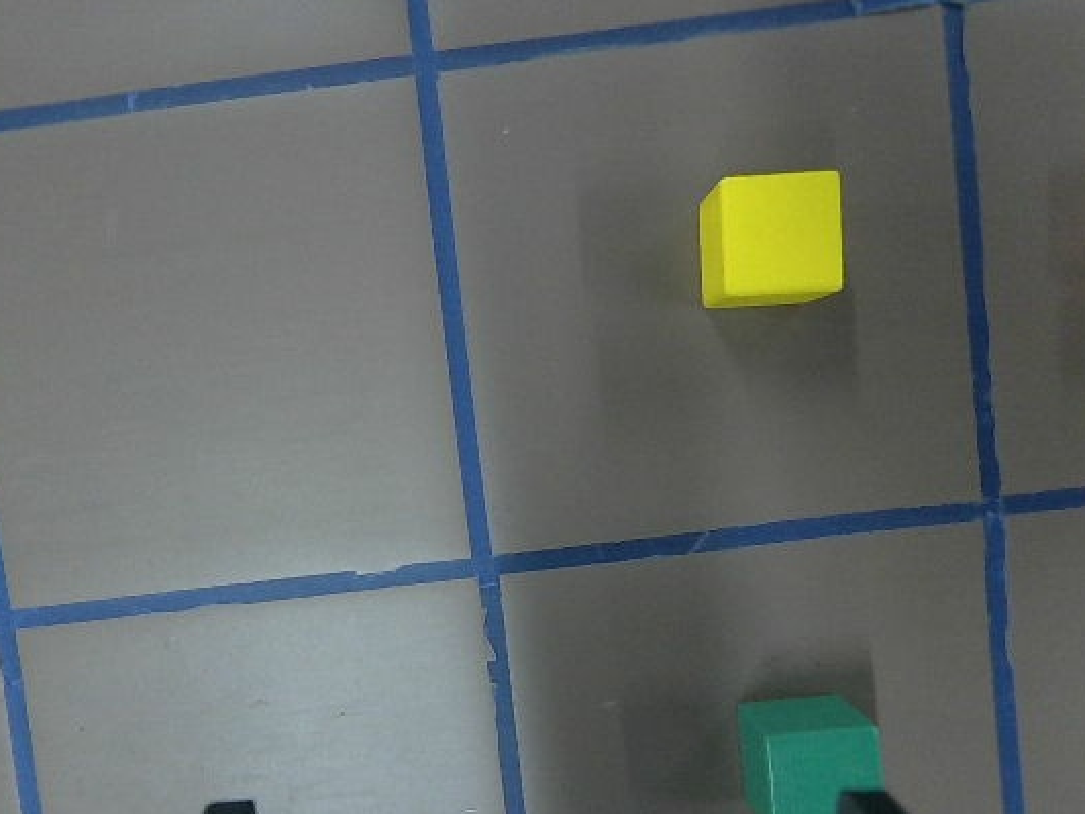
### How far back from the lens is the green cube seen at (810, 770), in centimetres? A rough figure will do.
41

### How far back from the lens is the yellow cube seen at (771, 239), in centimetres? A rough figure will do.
39

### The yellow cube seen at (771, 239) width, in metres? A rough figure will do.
0.06

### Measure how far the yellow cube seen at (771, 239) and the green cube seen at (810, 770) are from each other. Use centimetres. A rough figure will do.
23

